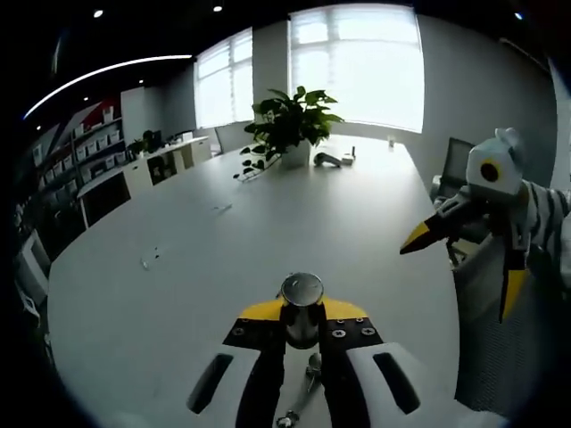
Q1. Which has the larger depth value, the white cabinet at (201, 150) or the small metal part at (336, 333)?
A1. white cabinet

